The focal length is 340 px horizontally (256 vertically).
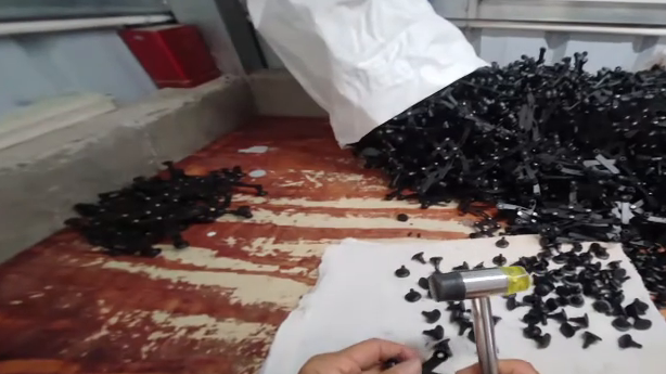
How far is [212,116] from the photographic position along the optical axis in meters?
0.861

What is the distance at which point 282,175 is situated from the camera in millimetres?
661

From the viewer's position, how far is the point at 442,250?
36.9 cm

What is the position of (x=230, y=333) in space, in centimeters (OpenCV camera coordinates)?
(-9.2, 18.6, 35.5)

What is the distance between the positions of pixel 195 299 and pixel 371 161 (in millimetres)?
396

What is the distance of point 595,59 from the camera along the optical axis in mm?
710

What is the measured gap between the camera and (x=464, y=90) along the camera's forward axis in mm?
488

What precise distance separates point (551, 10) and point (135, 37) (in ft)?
2.707

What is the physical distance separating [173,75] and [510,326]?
0.867 metres

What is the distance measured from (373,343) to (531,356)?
0.139 m

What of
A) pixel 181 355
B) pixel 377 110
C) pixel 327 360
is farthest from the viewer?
pixel 377 110

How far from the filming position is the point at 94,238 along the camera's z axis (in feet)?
1.872

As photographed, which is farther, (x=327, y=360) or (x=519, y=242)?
(x=519, y=242)

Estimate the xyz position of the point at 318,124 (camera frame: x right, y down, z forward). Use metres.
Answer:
(-0.020, -0.197, 0.897)

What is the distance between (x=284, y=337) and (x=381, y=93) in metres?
0.406

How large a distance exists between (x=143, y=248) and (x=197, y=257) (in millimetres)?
71

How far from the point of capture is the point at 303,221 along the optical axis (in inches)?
20.22

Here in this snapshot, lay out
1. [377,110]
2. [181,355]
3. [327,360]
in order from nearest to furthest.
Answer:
[327,360] → [181,355] → [377,110]

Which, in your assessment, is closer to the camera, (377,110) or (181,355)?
(181,355)

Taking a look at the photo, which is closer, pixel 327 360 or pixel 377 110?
pixel 327 360

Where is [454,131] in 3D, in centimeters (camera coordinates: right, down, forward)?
(17.8, -11.2, 48.6)

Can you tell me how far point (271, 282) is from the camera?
0.407m

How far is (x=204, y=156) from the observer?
0.775 m
